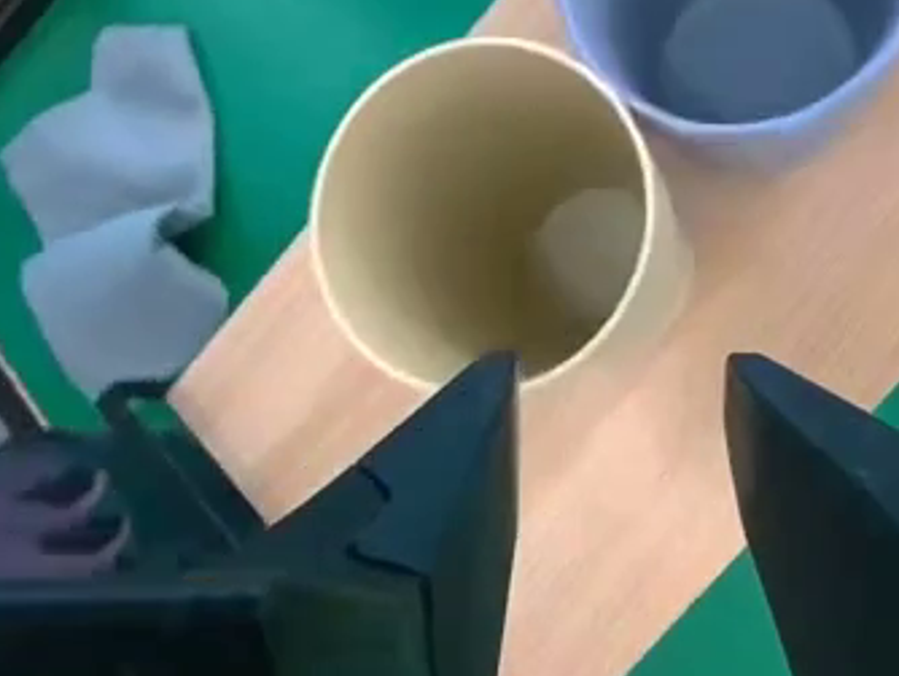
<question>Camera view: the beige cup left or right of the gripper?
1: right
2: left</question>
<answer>2</answer>
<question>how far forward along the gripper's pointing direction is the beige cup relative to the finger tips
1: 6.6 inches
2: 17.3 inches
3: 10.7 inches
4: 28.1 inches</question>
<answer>1</answer>
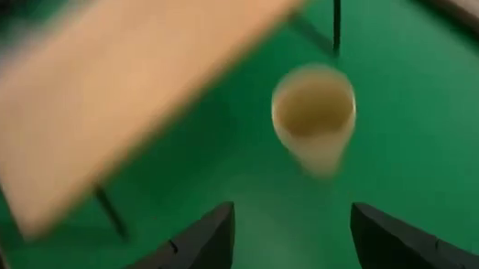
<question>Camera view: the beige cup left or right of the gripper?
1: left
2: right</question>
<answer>2</answer>
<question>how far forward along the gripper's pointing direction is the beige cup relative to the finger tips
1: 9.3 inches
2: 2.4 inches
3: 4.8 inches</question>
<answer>1</answer>
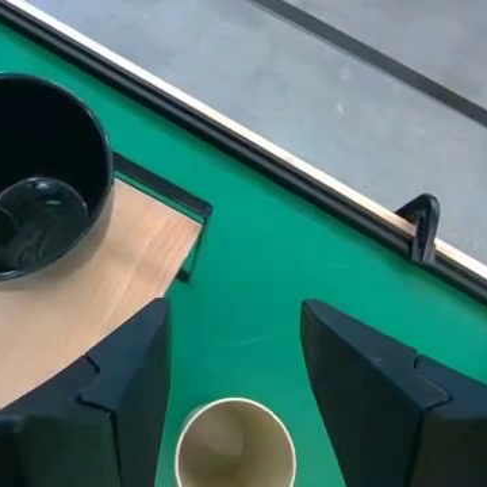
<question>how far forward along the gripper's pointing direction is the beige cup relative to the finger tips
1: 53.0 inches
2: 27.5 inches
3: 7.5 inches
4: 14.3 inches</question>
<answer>3</answer>
